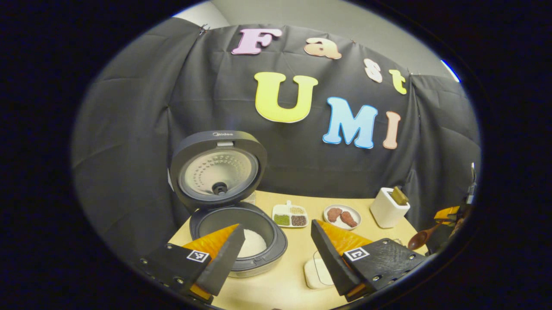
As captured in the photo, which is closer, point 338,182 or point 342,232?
point 342,232

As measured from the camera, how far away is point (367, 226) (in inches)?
20.00

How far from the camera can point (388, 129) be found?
0.70 m

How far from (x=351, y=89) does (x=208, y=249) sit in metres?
0.94

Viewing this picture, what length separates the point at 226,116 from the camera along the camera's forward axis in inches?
26.86

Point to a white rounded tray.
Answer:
(315,271)

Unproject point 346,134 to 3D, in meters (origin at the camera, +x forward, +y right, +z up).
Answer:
(0.732, 0.404, 0.168)

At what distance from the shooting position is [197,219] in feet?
1.04

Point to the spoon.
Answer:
(421, 240)

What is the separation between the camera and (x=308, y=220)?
573 millimetres

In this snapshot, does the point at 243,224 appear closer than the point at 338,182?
Yes

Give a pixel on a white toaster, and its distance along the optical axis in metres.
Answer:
(389, 207), 0.463 metres

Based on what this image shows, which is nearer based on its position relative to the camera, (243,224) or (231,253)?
(231,253)

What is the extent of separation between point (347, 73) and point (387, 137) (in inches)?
21.98

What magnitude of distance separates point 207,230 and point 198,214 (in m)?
0.07

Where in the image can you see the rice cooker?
(242,253)

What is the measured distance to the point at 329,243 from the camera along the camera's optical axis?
0.09 metres

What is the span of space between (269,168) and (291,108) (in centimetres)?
39.9

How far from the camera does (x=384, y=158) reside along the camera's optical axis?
31.23 inches

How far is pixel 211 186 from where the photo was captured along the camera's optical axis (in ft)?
1.14

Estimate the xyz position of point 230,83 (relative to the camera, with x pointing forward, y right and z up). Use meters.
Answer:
(0.627, -0.263, 0.481)
